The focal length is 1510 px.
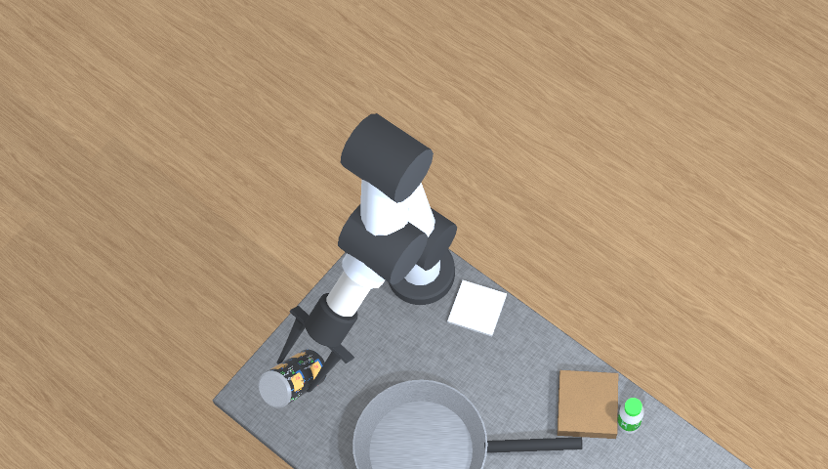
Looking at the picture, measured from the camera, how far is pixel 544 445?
2645 millimetres

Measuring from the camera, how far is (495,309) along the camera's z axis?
281.4 centimetres

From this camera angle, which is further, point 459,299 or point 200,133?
point 200,133

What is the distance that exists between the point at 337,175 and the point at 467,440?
134.1 cm

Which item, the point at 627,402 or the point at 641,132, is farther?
the point at 641,132

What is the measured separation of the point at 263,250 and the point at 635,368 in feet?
3.218

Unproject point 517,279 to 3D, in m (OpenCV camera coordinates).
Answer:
(0.260, 0.114, 3.771)

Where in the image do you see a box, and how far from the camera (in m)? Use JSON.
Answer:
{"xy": [588, 405], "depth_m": 2.704}

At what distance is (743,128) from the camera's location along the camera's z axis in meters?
3.920

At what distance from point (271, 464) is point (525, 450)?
109.8 centimetres

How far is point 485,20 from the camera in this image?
161.08 inches

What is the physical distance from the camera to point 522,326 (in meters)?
2.806

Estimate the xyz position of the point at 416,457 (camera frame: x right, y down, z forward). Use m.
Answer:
(0.004, 0.401, 2.706)

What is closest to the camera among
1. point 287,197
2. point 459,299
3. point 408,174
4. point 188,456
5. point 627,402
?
point 408,174

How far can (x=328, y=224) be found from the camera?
12.656 ft

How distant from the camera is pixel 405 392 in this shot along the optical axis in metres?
2.735

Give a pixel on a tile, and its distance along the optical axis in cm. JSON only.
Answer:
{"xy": [476, 308], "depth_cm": 281.7}

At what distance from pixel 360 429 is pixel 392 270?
1.490 ft

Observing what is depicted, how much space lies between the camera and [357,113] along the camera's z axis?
13.083ft
